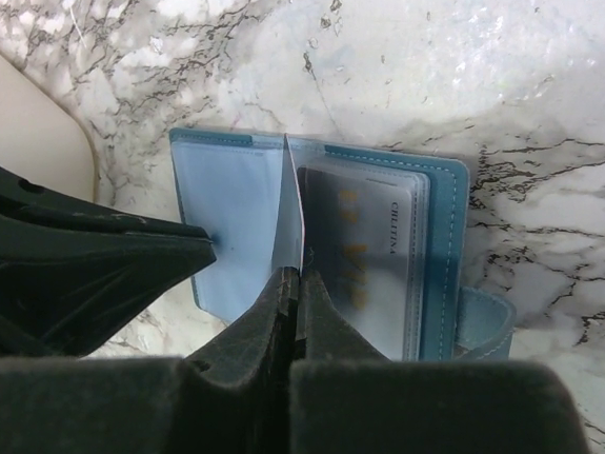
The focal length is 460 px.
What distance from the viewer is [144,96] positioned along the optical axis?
24.9 centimetres

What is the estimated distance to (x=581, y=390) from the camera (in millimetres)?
142

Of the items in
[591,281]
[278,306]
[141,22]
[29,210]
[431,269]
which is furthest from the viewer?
[141,22]

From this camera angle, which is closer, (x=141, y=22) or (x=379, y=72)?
(x=379, y=72)

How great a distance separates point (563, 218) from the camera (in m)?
0.132

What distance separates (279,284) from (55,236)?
0.100 m

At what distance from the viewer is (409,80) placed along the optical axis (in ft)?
0.493

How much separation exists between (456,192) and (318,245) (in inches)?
2.51

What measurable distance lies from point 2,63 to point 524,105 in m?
0.357

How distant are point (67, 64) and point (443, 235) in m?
0.267

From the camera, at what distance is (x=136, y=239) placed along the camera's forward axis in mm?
196

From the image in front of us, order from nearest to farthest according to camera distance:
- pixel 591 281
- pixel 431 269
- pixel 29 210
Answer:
1. pixel 591 281
2. pixel 431 269
3. pixel 29 210

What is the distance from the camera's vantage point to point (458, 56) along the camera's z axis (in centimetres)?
13.8

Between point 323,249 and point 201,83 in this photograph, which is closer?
point 323,249

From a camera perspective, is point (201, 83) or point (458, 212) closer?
point (458, 212)

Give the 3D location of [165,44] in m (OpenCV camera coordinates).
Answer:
(-0.068, -0.090, 0.226)

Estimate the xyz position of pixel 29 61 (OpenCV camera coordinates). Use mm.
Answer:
(-194, -118, 327)

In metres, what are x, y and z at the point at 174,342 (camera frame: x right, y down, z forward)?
(-0.085, 0.077, 0.306)

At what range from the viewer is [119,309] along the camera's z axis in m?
0.209

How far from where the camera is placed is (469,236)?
0.498ft

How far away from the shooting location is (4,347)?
175 mm

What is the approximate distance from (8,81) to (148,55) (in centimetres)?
14.3

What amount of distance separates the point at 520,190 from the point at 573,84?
33mm
